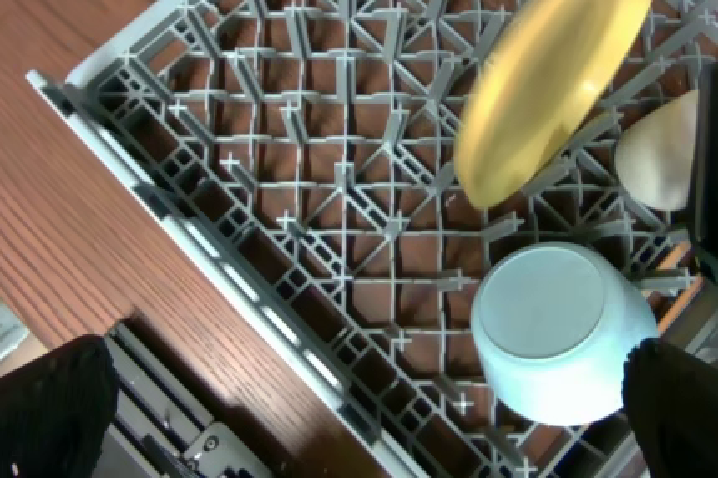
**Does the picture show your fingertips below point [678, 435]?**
No.

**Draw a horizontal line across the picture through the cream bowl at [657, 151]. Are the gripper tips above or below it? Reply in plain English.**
The gripper tips appear below the cream bowl at [657, 151] in the picture.

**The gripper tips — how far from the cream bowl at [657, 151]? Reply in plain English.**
It's 34.0 centimeters.

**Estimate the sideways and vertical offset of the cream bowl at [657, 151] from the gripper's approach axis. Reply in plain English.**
Aligning the claw with the cream bowl at [657, 151] in the gripper frame takes 19.8 centimeters to the right and 7.2 centimeters down.

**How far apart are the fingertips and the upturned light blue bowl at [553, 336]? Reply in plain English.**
roughly 26.4 centimeters

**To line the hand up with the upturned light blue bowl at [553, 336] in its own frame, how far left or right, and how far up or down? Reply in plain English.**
It's 11.3 centimeters to the right and 15.6 centimeters down.

